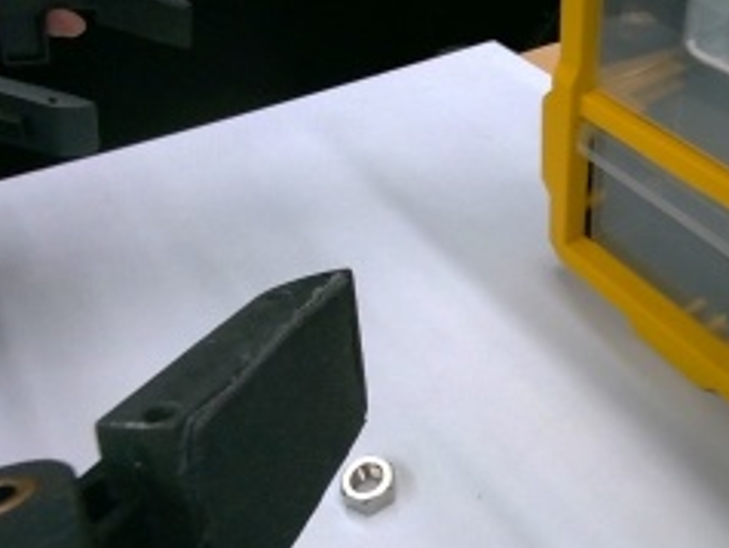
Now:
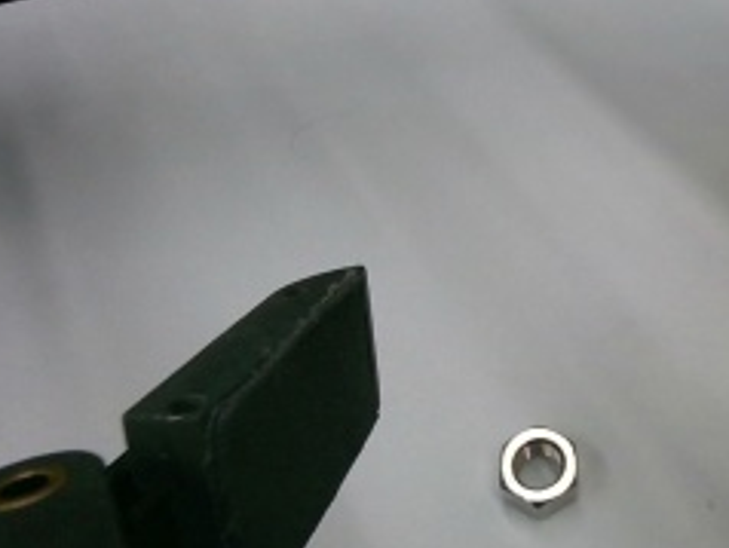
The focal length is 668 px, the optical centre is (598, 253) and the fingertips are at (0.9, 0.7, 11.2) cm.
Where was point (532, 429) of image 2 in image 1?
[364, 456]
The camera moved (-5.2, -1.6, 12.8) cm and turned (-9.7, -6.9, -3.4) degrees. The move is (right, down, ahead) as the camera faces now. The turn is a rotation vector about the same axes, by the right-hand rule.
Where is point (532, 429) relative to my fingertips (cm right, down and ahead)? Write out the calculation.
In image 1: (364, 456)
Lens distortion: small
Without the rotation = (364, 456) rotated by (9.7, 6.9, 3.4) degrees = (450, 322)
Parallax in y = 322 - 429 = -107 px
Pixels from centre = 322 - 253 = 69 px
Depth = (focal length * move down - pixels from centre * move ahead) / parallax = (668 * (-1.6) - 69 * 12.8) / (-107) = (-1068.8 - 883.2) / (-107) = -1952 / (-107) = 18.2 cm
Right of the camera = (x - centre x) * depth / focal length = (532 - 598) * 18.2 / 668 = -1.8 cm
Down from the camera = (y - centre y) * depth / focal length = (429 - 253) * 18.2 / 668 = 4.8 cm
Offset = (right, down, depth) - fingertips = (-1.8, 4.8, 18.2) - (0.9, 0.7, 11.2) = (-2.7, 4.1, 7.0) cm
Between the fingers? no
